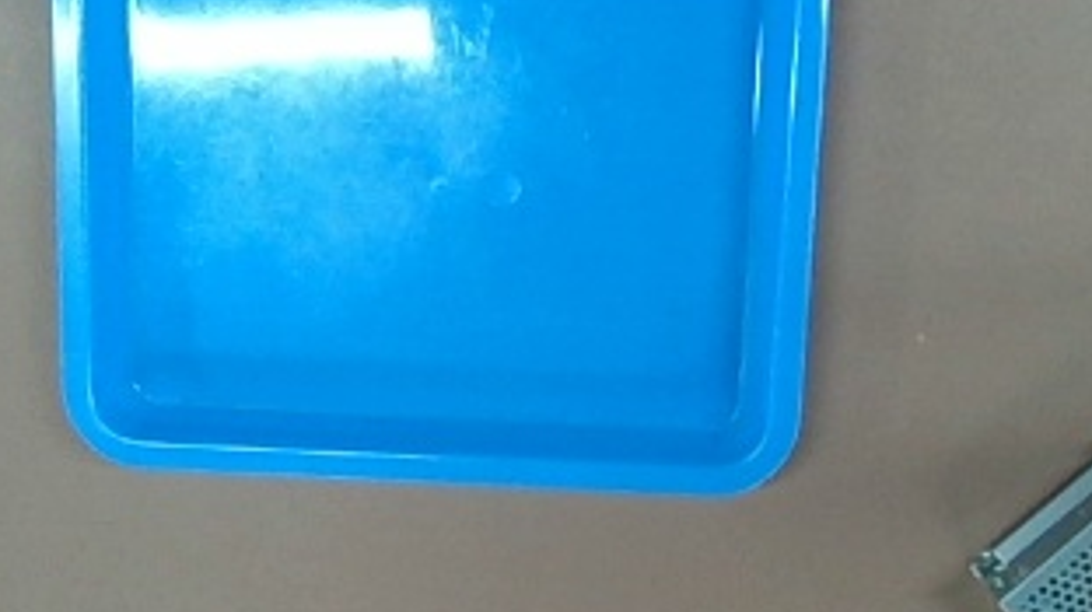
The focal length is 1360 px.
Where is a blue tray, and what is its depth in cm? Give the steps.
Pixel: (85, 180)
Edge pixels: (59, 165), (818, 194)
Size in pixels = √((818 − 59)² + (194 − 165)²) = 760 px
Real size ≈ 33.4 cm
Distance = focal length × real size ÷ size in pixels = 1360 × 33.4 ÷ 760 = 59.8 cm
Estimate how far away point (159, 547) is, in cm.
65.8
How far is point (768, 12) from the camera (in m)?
0.598
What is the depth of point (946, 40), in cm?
60.7
